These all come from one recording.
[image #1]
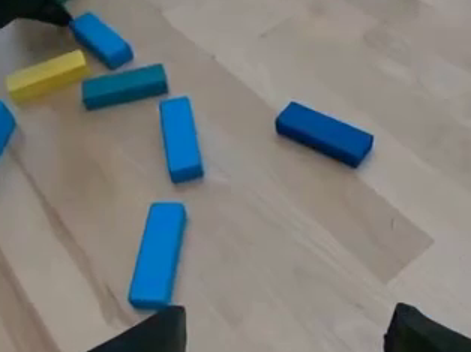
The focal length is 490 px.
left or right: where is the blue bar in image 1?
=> left
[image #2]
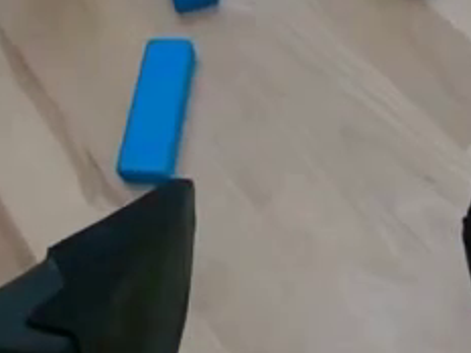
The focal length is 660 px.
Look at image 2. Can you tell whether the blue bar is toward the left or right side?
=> left
